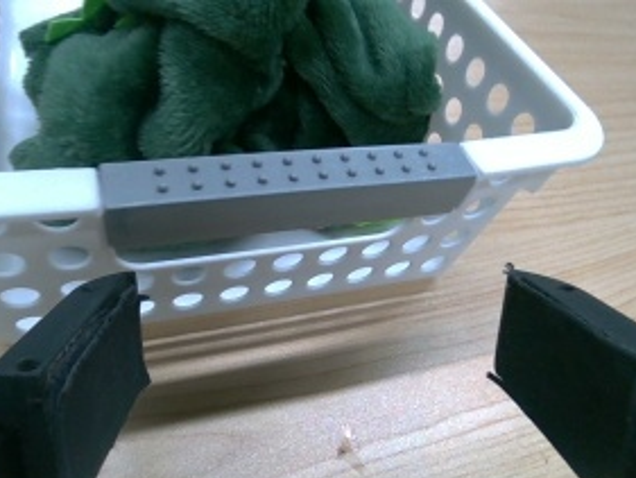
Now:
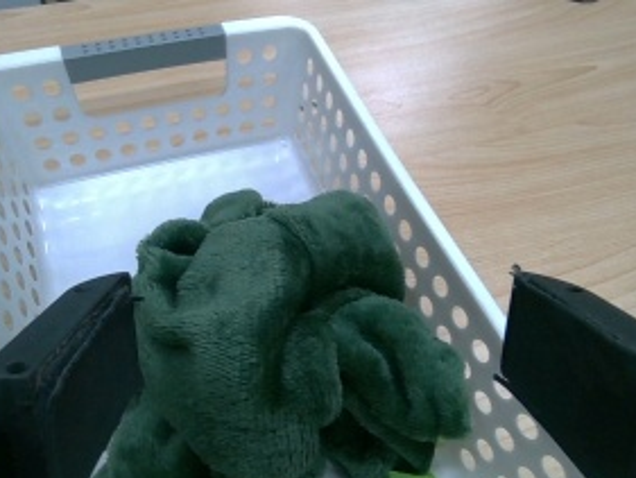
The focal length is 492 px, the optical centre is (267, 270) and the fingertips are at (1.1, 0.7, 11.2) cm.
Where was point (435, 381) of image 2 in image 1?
[406, 38]
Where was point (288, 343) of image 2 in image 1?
out of view
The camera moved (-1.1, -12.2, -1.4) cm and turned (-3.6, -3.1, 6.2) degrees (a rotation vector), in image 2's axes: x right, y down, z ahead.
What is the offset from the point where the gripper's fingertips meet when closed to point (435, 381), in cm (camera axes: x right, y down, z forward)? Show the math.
Same point in image 1: (406, 38)
Lens distortion: small
Without the rotation = (406, 38) rotated by (3.6, 3.1, -6.2) degrees = (411, -21)
Shift in y = -21 - 381 = -402 px
Pixels from centre = -21 - 270 = -291 px
Depth = (focal length × move down - pixels from centre × move ahead) / shift = (492 × (-12.2) - (-291) × (-1.4)) / (-402) = (-6002.4 - 407.4) / (-402) = -6409.8 / (-402) = 15.9 cm
Right of the camera = (x - centre x) × depth / focal length = (435 - 267) × 15.9 / 492 = 5.4 cm
Down from the camera = (y - centre y) × depth / focal length = (381 - 270) × 15.9 / 492 = 3.6 cm
Offset = (right, down, depth) - fingertips = (5.4, 3.6, 15.9) - (1.1, 0.7, 11.2) = (4.3, 2.9, 4.7) cm
If I closed now, would that point be between the fingertips? no
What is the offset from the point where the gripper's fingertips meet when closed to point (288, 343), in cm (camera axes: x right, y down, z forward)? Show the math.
Same point in image 1: out of view, so can't triangulate
Estimated depth ≈ 13.8 cm
Right of the camera = (x - centre x) × depth / focal length = (288 - 267) × 13.8 / 492 = 0.6 cm
Down from the camera = (y - centre y) × depth / focal length = (343 - 270) × 13.8 / 492 = 2.0 cm
Offset = (right, down, depth) - fingertips = (0.6, 2.0, 13.8) - (1.1, 0.7, 11.2) = (-0.5, 1.3, 2.6) cm
If I closed now, would that point be between the fingertips? no
